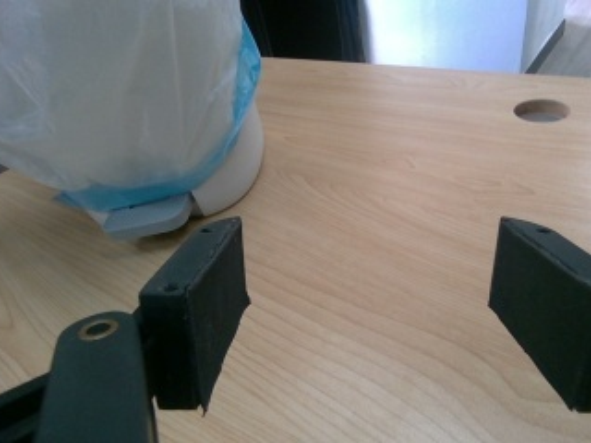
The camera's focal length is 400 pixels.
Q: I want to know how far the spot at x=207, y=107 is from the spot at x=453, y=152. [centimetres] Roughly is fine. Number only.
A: 21
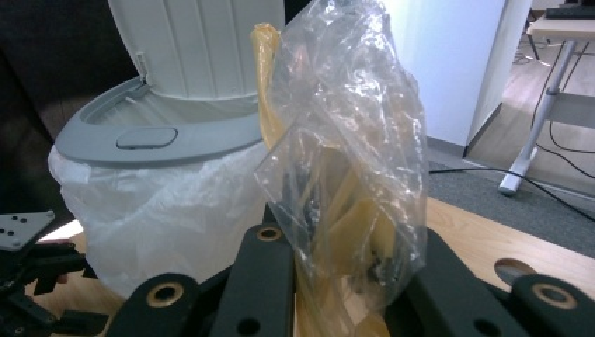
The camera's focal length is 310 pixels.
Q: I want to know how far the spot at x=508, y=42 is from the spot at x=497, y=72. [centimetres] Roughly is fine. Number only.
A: 15
